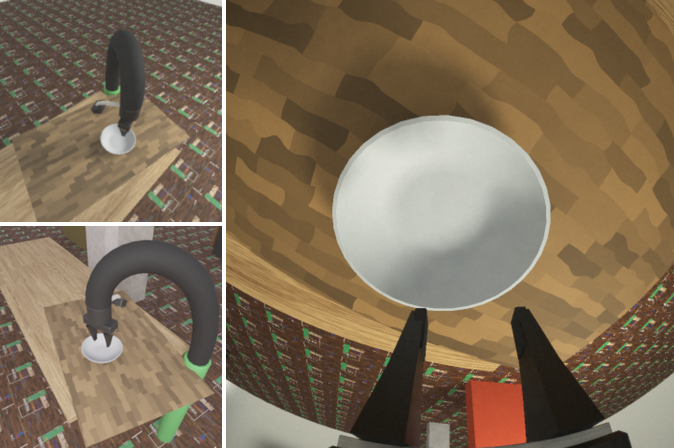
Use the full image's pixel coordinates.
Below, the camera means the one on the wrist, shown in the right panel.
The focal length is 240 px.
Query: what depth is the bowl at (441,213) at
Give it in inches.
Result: 7.3 inches or so.
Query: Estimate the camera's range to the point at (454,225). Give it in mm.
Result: Close to 191 millimeters.
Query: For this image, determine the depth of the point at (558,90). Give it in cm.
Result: Depth: 14.4 centimeters.
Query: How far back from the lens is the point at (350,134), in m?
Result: Roughly 0.159 meters.
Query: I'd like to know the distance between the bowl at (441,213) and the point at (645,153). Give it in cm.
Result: Looks like 19.0 centimeters.
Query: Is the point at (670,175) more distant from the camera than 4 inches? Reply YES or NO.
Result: YES
